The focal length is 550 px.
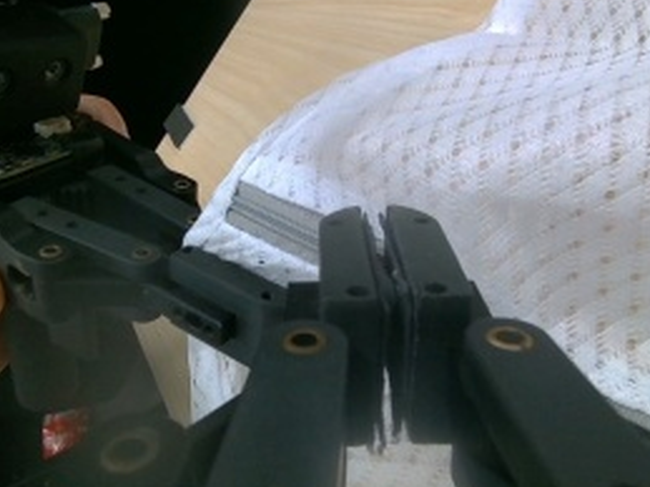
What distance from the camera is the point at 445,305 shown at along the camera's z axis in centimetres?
7.2

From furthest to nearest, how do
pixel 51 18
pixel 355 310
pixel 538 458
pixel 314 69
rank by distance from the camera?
pixel 314 69 → pixel 51 18 → pixel 355 310 → pixel 538 458

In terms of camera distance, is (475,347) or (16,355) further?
(16,355)

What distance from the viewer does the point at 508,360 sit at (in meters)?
0.063

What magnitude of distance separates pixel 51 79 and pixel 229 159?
0.167 meters

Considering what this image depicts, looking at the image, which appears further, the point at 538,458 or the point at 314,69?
the point at 314,69

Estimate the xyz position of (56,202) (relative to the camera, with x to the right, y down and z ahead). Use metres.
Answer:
(-0.073, -0.011, 0.148)

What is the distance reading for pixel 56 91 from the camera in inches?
6.35

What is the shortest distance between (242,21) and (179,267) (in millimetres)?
318

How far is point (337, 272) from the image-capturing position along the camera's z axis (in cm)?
8.0

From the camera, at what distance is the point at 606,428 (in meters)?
0.053

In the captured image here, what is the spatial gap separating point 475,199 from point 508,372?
8.3cm

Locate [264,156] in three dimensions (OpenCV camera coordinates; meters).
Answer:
(-0.013, -0.019, 0.117)

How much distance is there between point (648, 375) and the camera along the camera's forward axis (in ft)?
0.414

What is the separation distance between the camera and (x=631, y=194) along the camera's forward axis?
0.128m

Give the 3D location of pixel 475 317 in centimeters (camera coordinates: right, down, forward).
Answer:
(2.1, 1.0, 7.6)

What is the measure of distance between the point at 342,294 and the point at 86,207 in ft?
0.340

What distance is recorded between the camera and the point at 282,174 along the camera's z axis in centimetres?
11.4

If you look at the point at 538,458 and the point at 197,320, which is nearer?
the point at 538,458

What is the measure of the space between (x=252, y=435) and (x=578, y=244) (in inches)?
4.30

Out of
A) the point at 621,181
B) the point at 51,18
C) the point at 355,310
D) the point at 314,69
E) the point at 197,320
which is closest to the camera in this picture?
the point at 355,310

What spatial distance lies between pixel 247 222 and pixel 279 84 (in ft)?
0.738

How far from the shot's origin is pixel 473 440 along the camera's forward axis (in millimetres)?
69
